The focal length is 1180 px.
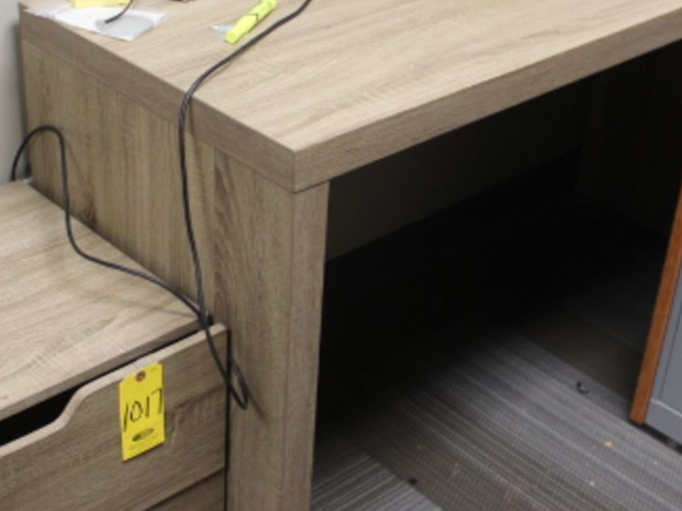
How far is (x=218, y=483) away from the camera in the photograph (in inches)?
56.1

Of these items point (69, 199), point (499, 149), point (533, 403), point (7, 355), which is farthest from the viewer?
point (499, 149)

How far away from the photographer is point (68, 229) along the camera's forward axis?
4.70 feet

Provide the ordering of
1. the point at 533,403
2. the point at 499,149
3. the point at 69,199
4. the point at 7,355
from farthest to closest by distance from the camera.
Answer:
the point at 499,149
the point at 533,403
the point at 69,199
the point at 7,355

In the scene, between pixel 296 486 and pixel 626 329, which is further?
pixel 626 329

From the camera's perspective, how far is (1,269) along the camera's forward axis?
136 cm

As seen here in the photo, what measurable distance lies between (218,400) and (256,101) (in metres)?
0.36

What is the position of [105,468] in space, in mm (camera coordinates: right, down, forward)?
(-254, 230, 1257)

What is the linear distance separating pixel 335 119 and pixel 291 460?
39 cm

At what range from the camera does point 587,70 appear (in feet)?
4.68

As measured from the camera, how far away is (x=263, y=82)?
126 cm

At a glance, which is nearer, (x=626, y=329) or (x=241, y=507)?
(x=241, y=507)

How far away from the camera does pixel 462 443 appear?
1.87 m

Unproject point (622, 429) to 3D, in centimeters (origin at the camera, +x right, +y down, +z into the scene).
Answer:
(45, 28, 194)

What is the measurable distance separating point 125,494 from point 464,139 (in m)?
1.25

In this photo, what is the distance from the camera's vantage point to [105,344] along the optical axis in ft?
4.07

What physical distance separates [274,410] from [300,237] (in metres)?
0.23

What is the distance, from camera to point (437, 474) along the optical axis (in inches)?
71.2

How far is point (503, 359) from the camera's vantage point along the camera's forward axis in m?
2.07

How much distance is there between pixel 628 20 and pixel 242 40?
0.48 meters

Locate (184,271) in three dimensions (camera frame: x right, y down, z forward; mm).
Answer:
(-178, 18, 1330)

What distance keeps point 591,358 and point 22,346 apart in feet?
3.78

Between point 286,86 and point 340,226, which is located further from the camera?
point 340,226
